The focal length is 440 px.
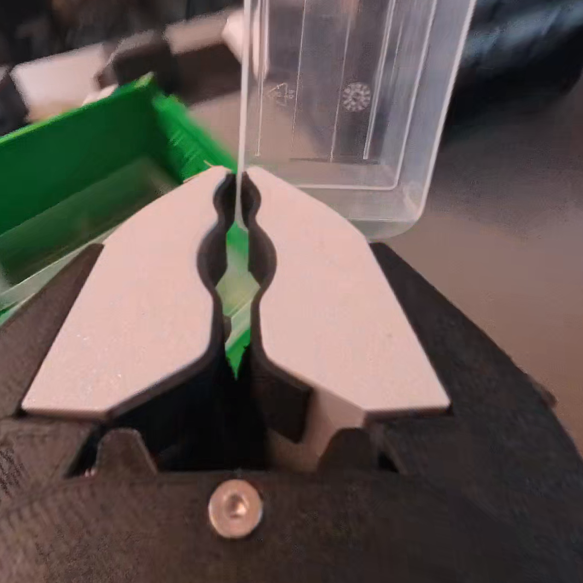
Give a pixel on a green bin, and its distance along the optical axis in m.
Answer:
(33, 192), 0.314 m

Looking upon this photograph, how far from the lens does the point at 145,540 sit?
0.169ft

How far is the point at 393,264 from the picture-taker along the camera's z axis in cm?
9.3

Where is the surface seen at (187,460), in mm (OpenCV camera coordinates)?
(-63, 94, 275)

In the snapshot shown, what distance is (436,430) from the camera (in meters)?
0.07

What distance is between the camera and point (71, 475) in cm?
5.9

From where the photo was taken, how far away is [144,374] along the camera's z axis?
70 mm

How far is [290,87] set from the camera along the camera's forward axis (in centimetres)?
13.9

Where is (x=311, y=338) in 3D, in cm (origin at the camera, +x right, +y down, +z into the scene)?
(0.3, 0.7, 7.8)

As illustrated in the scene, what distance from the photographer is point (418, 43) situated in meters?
0.13

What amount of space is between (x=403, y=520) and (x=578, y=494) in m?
0.02

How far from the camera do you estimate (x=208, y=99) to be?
1.506 feet
